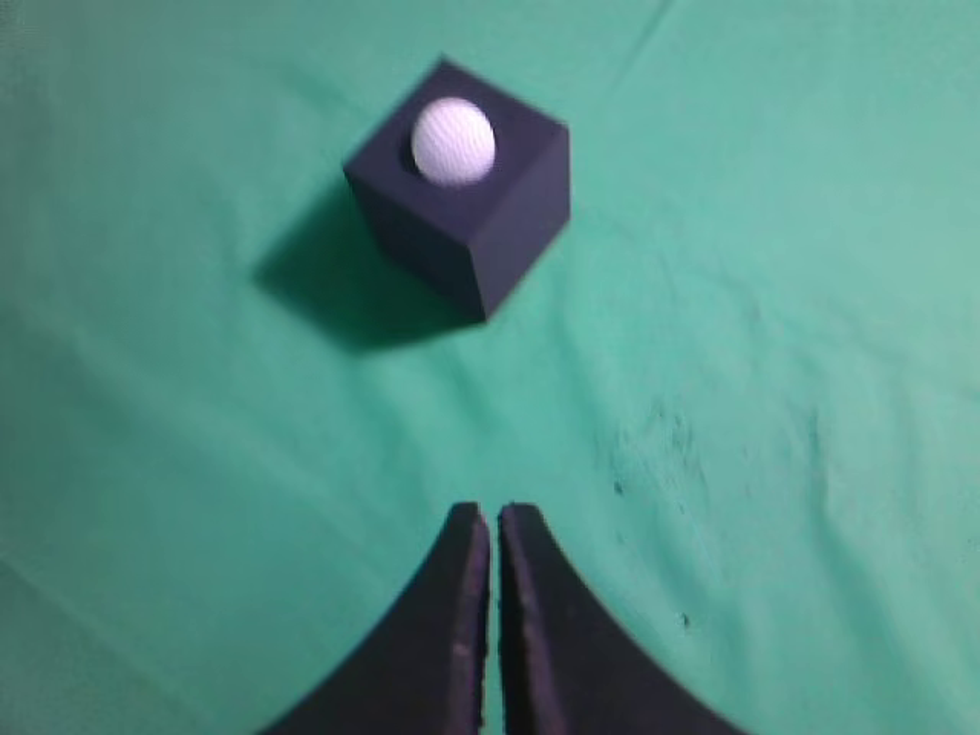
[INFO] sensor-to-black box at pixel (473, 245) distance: 0.346 meters
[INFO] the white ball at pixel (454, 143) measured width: 0.039 meters
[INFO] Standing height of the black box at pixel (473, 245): 0.085 meters
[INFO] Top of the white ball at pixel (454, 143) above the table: 0.099 meters
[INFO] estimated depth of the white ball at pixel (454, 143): 0.351 meters
